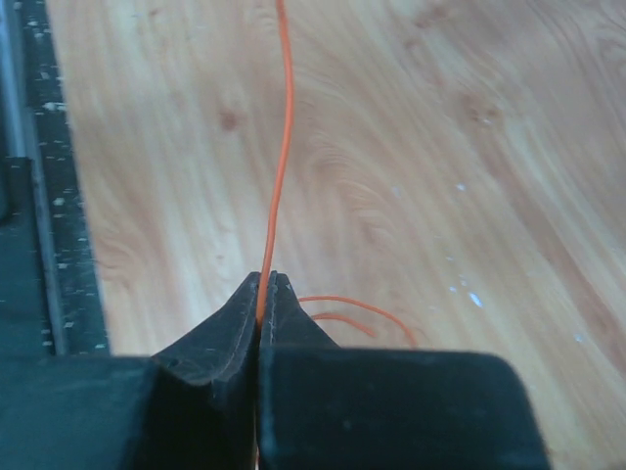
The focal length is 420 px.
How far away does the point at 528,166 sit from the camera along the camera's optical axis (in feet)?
0.88

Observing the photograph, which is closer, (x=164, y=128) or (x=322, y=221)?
(x=322, y=221)

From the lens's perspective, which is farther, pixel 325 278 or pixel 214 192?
pixel 214 192

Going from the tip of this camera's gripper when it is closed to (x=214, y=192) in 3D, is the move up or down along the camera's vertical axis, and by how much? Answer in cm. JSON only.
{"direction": "up", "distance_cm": 4.6}

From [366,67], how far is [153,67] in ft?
0.54

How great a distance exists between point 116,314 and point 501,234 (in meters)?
0.24

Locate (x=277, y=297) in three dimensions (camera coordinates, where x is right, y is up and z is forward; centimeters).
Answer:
(-1.0, -1.7, 11.5)

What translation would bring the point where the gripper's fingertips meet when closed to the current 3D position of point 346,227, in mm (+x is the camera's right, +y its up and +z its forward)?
(38, 22, 115)

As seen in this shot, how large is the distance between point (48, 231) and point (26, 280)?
0.04 m

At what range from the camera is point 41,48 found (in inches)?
13.83

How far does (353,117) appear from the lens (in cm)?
28.9

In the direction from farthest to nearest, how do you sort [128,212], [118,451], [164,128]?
[164,128], [128,212], [118,451]

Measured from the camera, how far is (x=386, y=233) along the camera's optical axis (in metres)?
0.26

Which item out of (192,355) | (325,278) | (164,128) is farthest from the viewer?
(164,128)

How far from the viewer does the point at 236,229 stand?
267mm

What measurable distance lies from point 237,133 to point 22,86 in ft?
0.67

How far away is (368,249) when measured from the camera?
258 millimetres

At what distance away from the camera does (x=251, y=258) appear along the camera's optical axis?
0.26 metres

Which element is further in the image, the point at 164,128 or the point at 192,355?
the point at 164,128

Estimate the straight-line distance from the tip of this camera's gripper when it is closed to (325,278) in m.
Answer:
0.11

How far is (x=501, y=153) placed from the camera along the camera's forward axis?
273mm

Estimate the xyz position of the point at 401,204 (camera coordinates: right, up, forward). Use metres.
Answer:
(0.054, 0.019, 0.266)

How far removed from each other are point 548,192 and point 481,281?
0.07 metres

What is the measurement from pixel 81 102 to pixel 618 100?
14.75 inches

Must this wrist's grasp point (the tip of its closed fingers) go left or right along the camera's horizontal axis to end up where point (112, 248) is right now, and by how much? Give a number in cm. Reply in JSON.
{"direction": "left", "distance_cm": 11.4}

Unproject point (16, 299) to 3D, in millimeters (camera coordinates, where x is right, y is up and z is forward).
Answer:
(-193, -42, 256)

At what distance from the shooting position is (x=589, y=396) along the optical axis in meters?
0.23
